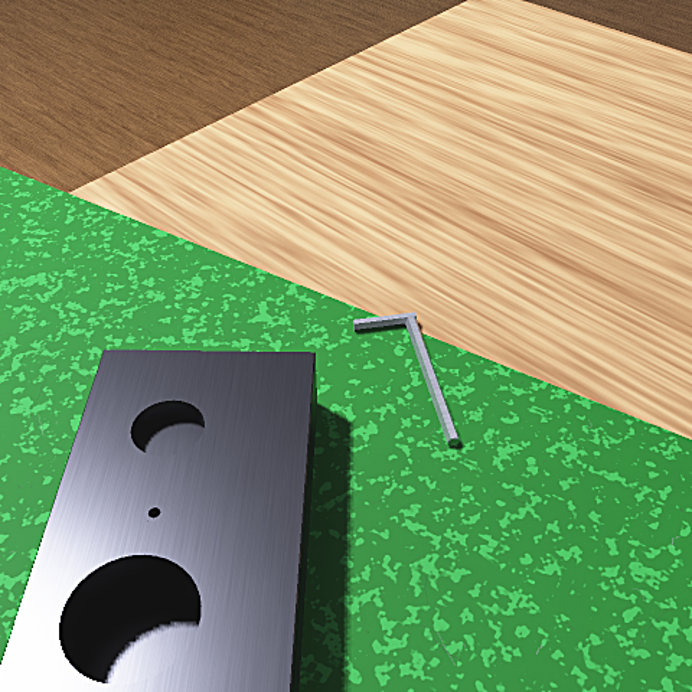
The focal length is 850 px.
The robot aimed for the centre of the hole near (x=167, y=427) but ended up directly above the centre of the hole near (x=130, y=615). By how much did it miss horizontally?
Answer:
7.3 cm.
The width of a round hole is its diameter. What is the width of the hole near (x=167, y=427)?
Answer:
2.6 cm.
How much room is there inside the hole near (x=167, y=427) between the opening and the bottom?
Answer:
0.9 cm.
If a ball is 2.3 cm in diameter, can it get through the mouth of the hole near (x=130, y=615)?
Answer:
Yes.
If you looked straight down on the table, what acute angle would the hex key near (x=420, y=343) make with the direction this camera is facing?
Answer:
10 degrees.
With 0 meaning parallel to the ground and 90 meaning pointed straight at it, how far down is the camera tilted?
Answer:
44 degrees.
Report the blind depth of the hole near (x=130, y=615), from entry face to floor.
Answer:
2.4 cm.
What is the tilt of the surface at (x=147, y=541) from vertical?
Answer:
90 degrees.
